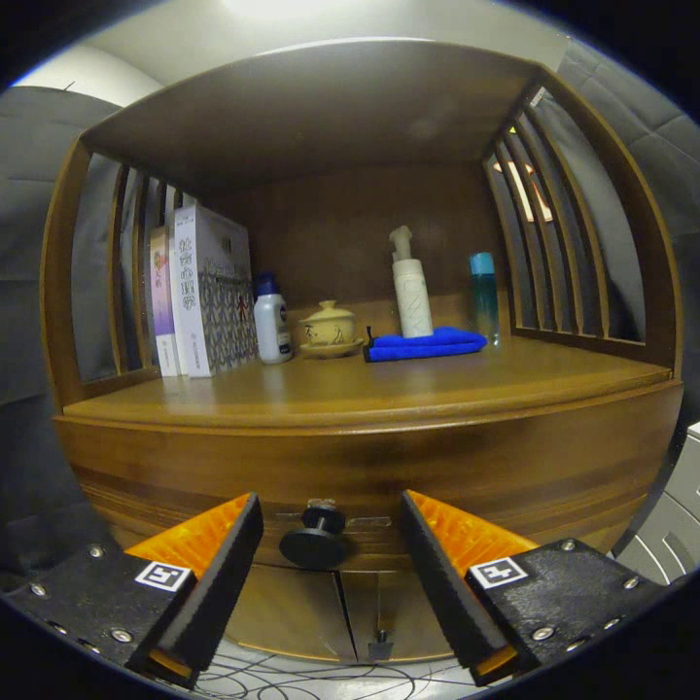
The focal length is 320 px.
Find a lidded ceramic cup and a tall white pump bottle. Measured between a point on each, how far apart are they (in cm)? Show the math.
Lidded ceramic cup: at (328, 328), depth ≈ 41.1 cm
Tall white pump bottle: at (411, 287), depth ≈ 43.0 cm
Offset across the image ≈ 13.8 cm
Depth offset = 43.0 − 41.1 = 1.9 cm
Total distance = √(offset across the image² + depth offset²) = √(13.8² + 1.9²) = 13.9 cm
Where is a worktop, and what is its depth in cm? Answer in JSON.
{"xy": [377, 394], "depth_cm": 21.6}
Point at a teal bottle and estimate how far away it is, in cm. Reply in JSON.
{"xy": [483, 292], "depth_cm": 40.5}
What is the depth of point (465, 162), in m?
0.431
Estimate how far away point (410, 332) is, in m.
0.439
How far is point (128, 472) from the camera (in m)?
0.208
